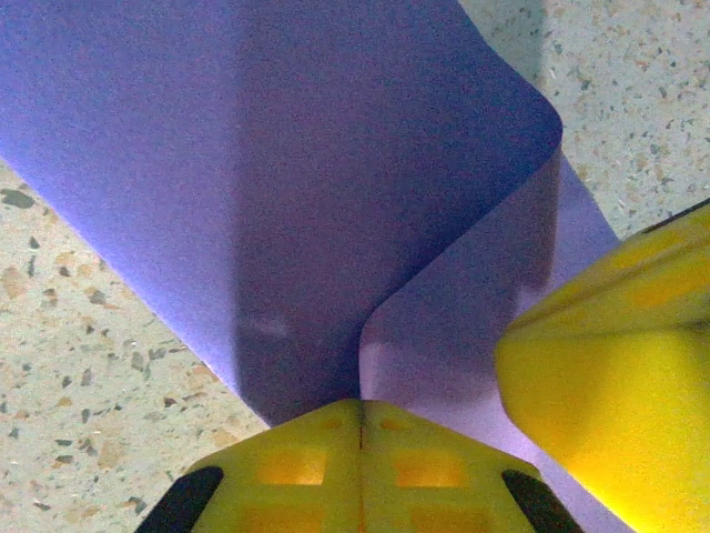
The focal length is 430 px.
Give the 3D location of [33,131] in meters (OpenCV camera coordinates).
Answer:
(-0.057, -0.024, 0.076)

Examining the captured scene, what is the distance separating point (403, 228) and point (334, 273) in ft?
0.061

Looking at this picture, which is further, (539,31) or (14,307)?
(539,31)

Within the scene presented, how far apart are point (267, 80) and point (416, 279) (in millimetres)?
52

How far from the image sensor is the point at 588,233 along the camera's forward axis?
0.111 meters

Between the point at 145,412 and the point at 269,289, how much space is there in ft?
0.109

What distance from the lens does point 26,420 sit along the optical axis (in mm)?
77

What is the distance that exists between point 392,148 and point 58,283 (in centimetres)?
7.1

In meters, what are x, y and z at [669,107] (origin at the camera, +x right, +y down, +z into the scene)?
(0.087, -0.044, 0.119)

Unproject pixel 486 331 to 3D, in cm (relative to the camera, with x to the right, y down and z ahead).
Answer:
(3.1, 1.5, 10.1)

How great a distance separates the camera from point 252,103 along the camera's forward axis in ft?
0.284

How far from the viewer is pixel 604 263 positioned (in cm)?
7.6

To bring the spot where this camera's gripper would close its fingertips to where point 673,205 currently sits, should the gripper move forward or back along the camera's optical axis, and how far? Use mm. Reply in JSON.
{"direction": "forward", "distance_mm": 27}

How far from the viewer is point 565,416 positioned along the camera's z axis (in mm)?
60

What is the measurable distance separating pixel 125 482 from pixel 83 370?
2.3 centimetres

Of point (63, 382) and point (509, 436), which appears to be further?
point (509, 436)

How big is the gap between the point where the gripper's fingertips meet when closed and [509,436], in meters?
0.038

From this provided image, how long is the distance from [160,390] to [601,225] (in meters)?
0.112

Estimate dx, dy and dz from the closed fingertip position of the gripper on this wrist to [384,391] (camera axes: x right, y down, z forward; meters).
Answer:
(0.005, -0.007, 0.001)

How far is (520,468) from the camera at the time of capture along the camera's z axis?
0.209 feet

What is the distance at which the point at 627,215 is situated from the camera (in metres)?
0.115

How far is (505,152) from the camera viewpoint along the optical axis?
103mm

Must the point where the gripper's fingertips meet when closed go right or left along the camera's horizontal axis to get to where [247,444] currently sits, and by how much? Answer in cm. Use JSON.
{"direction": "left", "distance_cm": 1.9}

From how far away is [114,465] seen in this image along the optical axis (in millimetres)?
81
